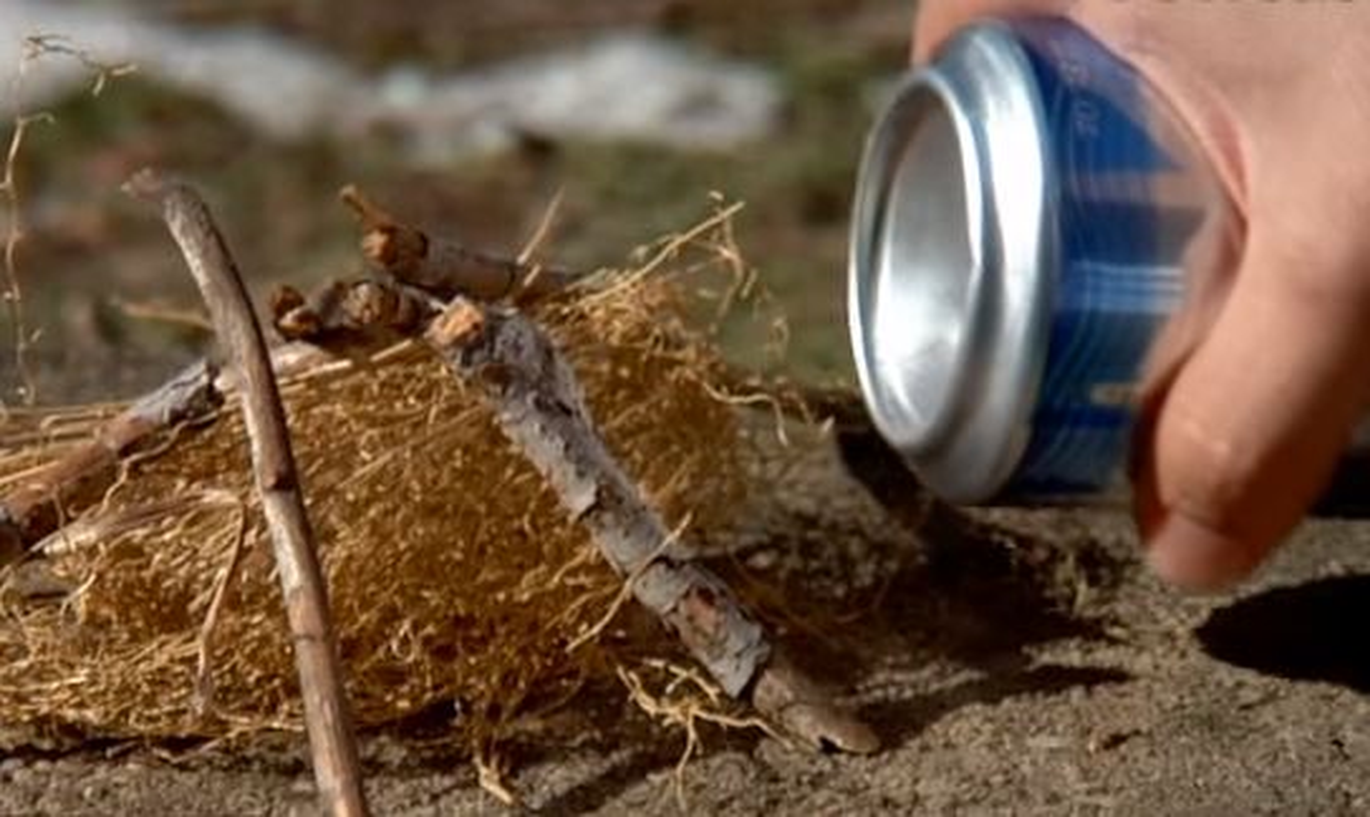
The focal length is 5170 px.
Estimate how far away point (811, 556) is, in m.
0.850
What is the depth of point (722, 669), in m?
0.764
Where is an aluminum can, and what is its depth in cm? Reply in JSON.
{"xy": [1020, 260], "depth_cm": 67.5}
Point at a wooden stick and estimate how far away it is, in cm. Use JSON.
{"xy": [629, 520], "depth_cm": 76.0}
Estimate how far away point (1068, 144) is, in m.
0.677
